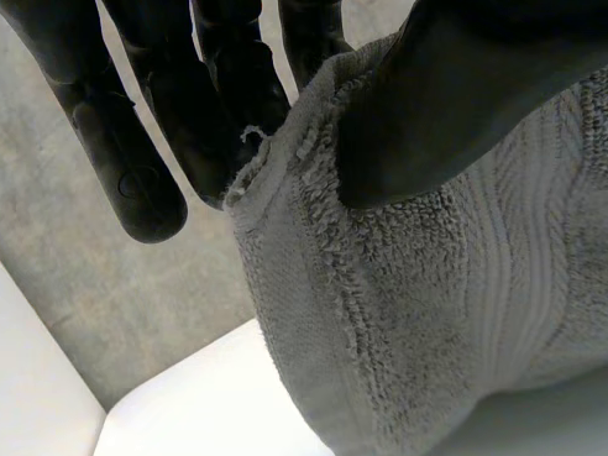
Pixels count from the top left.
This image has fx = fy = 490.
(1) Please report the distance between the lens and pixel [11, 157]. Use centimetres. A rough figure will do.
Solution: 61 centimetres
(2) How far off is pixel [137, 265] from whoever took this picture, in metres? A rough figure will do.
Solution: 0.67 metres
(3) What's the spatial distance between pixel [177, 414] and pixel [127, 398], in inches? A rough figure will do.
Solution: 6 inches
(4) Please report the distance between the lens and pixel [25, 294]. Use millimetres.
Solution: 638 millimetres
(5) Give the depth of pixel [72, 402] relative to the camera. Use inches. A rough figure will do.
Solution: 23 inches
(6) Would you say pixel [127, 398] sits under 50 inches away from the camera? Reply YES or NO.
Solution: YES
